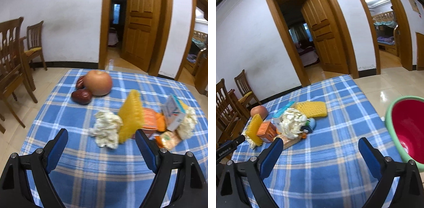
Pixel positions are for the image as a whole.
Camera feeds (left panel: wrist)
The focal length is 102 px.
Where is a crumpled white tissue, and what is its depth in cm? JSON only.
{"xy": [106, 128], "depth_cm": 15.7}
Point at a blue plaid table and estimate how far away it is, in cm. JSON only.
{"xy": [87, 166], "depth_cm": 14.4}
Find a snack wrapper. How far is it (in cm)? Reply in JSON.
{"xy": [168, 139], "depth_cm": 16.0}
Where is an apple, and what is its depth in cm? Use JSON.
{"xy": [98, 82], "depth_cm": 23.9}
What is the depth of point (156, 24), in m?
1.072
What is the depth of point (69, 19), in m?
1.039
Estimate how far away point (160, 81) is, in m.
0.358
